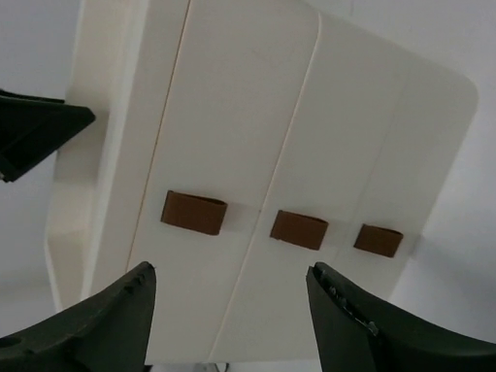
How far back from the lens is the drawer fronts at pixel (251, 169)? about 9.0 inches
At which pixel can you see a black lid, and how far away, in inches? I don't see the black lid anywhere in the frame.
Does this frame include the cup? no
Find any knobs. Give the pixel, then the depth in inches. (194, 212), 8.7 inches
